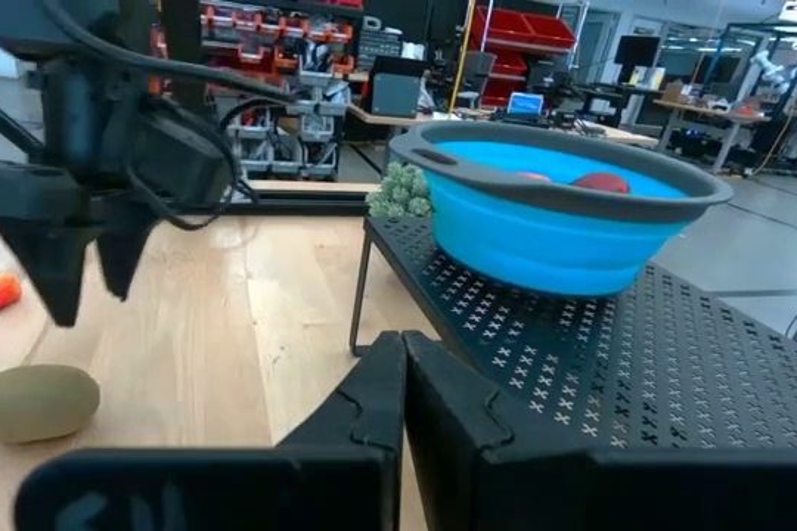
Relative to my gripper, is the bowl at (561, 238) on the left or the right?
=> right
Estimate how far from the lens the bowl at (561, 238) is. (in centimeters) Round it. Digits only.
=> 26
